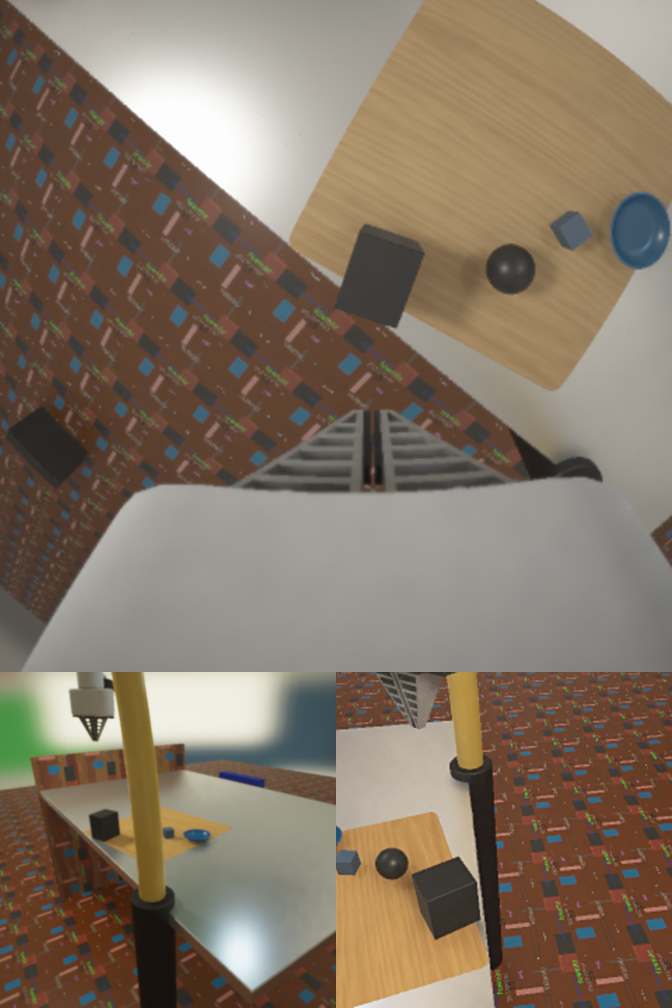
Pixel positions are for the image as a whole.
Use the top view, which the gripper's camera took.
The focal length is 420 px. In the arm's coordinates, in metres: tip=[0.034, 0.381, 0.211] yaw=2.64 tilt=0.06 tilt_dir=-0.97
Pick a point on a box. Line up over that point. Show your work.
Box: pixel (380, 275)
Where the gripper would land: (382, 284)
Offset right in the picture ~ -0.002 m
Offset up in the picture ~ 0.007 m
Picture right, in the arm's axes = (cos(yaw), sin(yaw)) = (cos(2.64), sin(2.64)) = (-0.877, 0.481)
Picture up, in the arm's axes = (-sin(yaw), cos(yaw)) = (-0.481, -0.877)
Move = offset right * picture right + offset up * picture up = -0.002 * (-0.877, 0.481) + 0.007 * (-0.481, -0.877) = (-0.002, -0.007) m
New position = tip + move = (0.034, 0.381) + (-0.002, -0.007) = (0.032, 0.374) m
Length of the move = sqrt((-0.002)**2 + (-0.007)**2) = 0.007 m
Lined up before moving (within 0.02 m)? 0.007 < 0.02, so yes
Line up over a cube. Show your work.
Cube: pixel (571, 229)
Where the gripper would land: (382, 284)
Offset right in the picture ~ 0.186 m
Offset up in the picture ~ 0.043 m
Picture right, in the arm's axes = (cos(yaw), sin(yaw)) = (cos(2.64), sin(2.64)) = (-0.877, 0.481)
Picture up, in the arm's axes = (-sin(yaw), cos(yaw)) = (-0.481, -0.877)
Move = offset right * picture right + offset up * picture up = 0.186 * (-0.877, 0.481) + 0.043 * (-0.481, -0.877) = (-0.184, 0.052) m
New position = tip + move = (0.034, 0.381) + (-0.184, 0.052) = (-0.150, 0.433) m
Length of the move = sqrt((-0.184)**2 + 0.052**2) = 0.191 m
Lined up before moving (within 0.02 m)? 0.191 >= 0.02, so no
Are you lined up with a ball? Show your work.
Ball: pixel (510, 268)
Where the gripper would land: (382, 284)
Offset right in the picture ~ 0.116 m
Offset up in the picture ~ 0.007 m
Picture right, in the arm's axes = (cos(yaw), sin(yaw)) = (cos(2.64), sin(2.64)) = (-0.877, 0.481)
Picture up, in the arm's axes = (-sin(yaw), cos(yaw)) = (-0.481, -0.877)
Move = offset right * picture right + offset up * picture up = 0.116 * (-0.877, 0.481) + 0.007 * (-0.481, -0.877) = (-0.105, 0.050) m
New position = tip + move = (0.034, 0.381) + (-0.105, 0.050) = (-0.071, 0.431) m
Length of the move = sqrt((-0.105)**2 + 0.050**2) = 0.116 m
Lined up (within 0.02 m)? 0.116 >= 0.02, so no
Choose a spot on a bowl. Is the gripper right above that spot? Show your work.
Bowl: pixel (639, 230)
Where the gripper would land: (382, 284)
Offset right in the picture ~ 0.284 m
Offset up in the picture ~ 0.041 m
Picture right, in the arm's axes = (cos(yaw), sin(yaw)) = (cos(2.64), sin(2.64)) = (-0.877, 0.481)
Picture up, in the arm's axes = (-sin(yaw), cos(yaw)) = (-0.481, -0.877)
Move = offset right * picture right + offset up * picture up = 0.284 * (-0.877, 0.481) + 0.041 * (-0.481, -0.877) = (-0.269, 0.101) m
New position = tip + move = (0.034, 0.381) + (-0.269, 0.101) = (-0.235, 0.482) m
Length of the move = sqrt((-0.269)**2 + 0.101**2) = 0.287 m
Lined up (within 0.02 m)? 0.287 >= 0.02, so no
